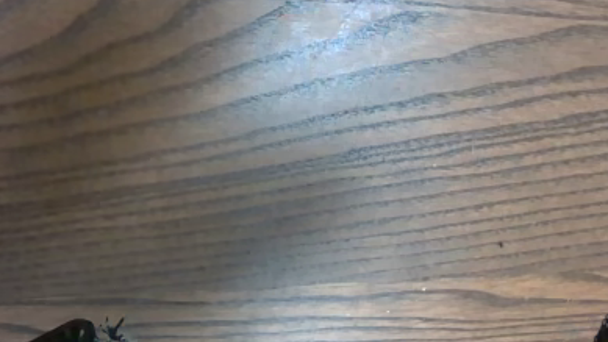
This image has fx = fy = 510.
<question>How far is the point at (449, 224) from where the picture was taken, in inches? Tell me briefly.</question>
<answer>8.9 inches, roughly.</answer>
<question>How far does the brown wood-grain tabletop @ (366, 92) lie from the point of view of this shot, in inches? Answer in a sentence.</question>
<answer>It's roughly 8.3 inches from the lens.</answer>
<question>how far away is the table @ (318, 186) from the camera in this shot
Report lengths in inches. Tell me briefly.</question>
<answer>Roughly 8.5 inches from the viewpoint.</answer>
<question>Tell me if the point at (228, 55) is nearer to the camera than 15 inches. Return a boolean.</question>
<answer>true</answer>
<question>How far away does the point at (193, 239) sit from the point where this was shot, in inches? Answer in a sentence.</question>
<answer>I'd estimate 8.4 inches.</answer>
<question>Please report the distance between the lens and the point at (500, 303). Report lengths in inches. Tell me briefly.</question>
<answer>Close to 9.4 inches.</answer>
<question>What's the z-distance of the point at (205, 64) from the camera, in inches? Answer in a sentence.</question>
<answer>The camera is 7.9 inches from the point at (205, 64).</answer>
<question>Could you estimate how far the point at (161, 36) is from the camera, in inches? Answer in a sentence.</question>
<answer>I'd estimate 7.7 inches.</answer>
